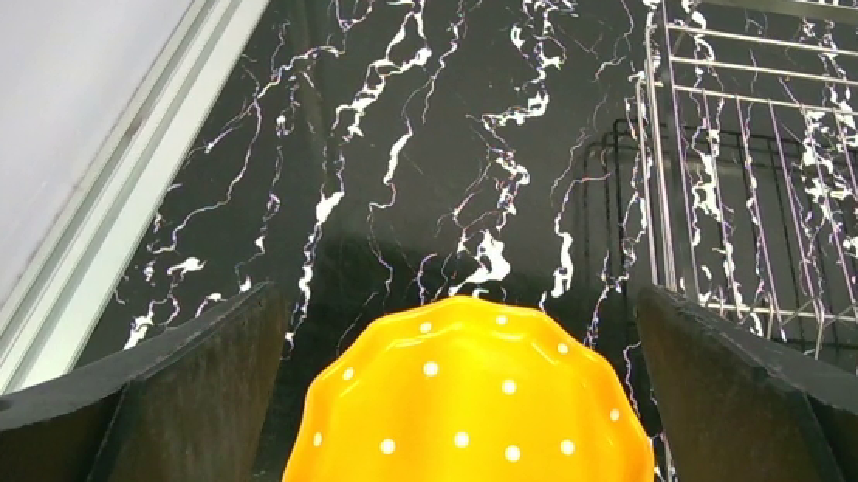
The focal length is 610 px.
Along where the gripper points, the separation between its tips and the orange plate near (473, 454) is 0.037 meters.
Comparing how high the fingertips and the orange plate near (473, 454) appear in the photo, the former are higher.
